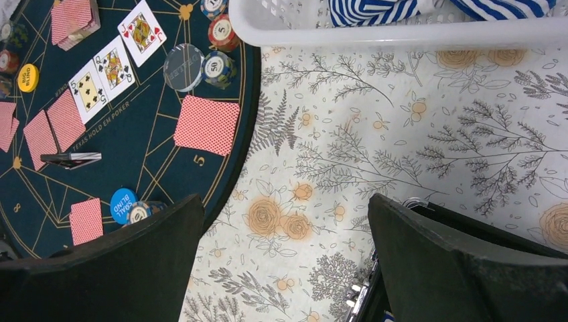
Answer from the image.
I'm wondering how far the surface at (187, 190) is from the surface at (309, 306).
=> 20.3 cm.
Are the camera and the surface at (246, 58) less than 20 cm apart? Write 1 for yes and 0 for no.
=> 0
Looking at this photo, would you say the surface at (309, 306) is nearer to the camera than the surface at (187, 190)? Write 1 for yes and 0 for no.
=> 1
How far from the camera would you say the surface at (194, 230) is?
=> 13.5 cm.
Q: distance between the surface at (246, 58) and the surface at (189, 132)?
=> 11.9 cm.
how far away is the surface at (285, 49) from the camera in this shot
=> 34.4 cm.
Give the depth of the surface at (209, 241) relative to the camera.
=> 36.0 cm.
